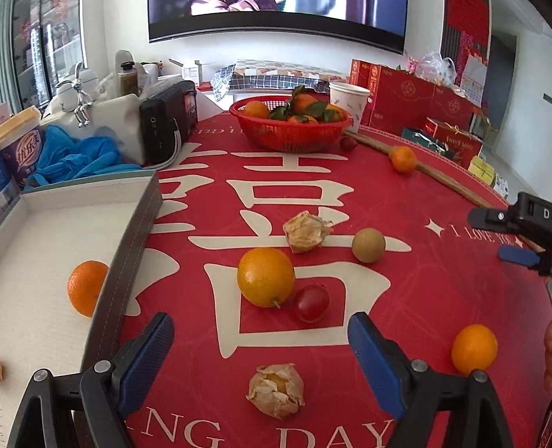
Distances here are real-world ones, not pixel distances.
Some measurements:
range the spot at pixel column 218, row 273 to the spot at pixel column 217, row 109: 40.1 centimetres
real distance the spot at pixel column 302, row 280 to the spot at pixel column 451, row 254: 15.8 centimetres
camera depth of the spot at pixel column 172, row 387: 10.1 centimetres
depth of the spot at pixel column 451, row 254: 19.2 centimetres
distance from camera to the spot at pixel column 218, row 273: 16.2 centimetres
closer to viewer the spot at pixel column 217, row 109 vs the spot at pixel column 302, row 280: The spot at pixel column 302, row 280
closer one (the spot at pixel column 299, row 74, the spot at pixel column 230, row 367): The spot at pixel column 230, row 367
